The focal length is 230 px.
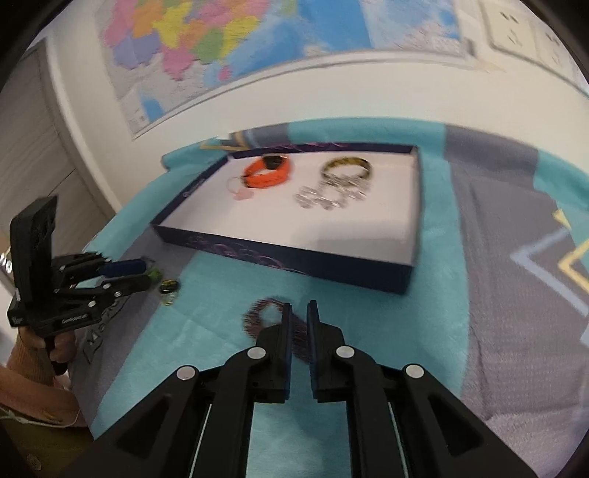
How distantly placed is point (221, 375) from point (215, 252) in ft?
0.535

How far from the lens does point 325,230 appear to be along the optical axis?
0.200m

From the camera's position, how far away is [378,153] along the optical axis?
0.809 ft

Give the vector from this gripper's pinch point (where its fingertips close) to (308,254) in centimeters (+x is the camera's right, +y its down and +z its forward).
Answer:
(0.7, -3.6, 1.9)

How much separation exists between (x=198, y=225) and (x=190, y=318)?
13.6 cm

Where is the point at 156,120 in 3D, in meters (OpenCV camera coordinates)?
(-0.401, -0.382, 0.471)

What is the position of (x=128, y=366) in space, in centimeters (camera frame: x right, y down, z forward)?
(-15.5, 10.4, 14.6)

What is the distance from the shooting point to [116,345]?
16.5 centimetres

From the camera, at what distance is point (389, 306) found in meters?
0.137

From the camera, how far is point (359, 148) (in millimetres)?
254

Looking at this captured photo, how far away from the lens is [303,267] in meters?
0.163

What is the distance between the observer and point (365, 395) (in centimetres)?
5.4

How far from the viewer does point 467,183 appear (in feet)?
0.635

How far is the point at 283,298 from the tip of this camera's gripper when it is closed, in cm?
3.7

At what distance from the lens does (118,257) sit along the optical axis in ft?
0.919

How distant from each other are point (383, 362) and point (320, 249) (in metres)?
0.103

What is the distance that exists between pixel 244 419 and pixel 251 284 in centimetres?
13.6

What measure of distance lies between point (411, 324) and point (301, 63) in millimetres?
379

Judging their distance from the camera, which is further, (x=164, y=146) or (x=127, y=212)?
(x=164, y=146)

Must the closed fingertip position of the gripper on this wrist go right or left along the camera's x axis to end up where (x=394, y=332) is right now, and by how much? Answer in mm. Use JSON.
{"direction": "right", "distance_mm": 59}

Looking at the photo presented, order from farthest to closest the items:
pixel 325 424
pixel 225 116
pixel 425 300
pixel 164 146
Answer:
pixel 164 146 → pixel 225 116 → pixel 425 300 → pixel 325 424

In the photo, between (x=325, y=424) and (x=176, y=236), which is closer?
(x=325, y=424)

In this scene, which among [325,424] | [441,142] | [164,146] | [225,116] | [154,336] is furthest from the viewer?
[164,146]

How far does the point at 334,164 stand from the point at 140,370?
31.3cm

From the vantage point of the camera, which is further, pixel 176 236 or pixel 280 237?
pixel 176 236

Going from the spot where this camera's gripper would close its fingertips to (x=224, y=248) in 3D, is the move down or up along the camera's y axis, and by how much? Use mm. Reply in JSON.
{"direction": "up", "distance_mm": 42}

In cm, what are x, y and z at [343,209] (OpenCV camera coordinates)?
(4.6, -4.4, 21.4)
